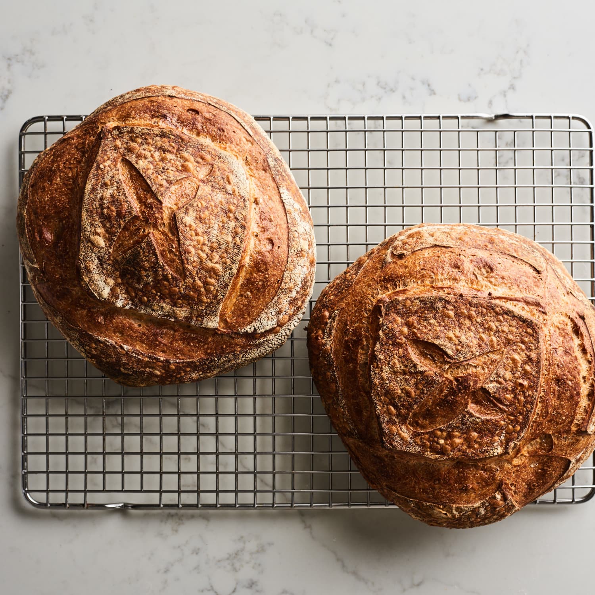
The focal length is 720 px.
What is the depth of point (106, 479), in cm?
62.7
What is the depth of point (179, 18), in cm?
62.3
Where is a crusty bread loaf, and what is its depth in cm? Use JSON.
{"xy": [167, 238], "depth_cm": 50.4}
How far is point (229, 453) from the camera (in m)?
0.607
